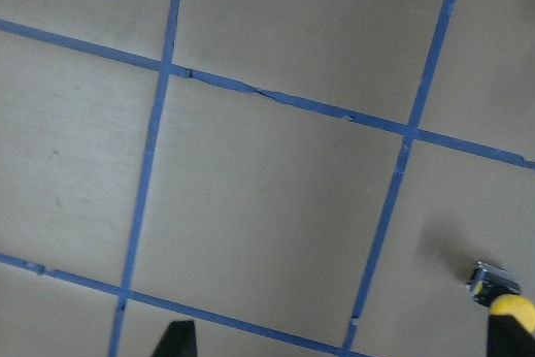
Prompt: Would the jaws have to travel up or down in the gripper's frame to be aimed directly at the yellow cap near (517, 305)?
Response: To aim directly at the yellow cap near (517, 305), the end effector must shift, in its own frame, down.

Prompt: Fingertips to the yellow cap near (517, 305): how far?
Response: From the end effector fingertips to the yellow cap near (517, 305) it is 11.9 in.

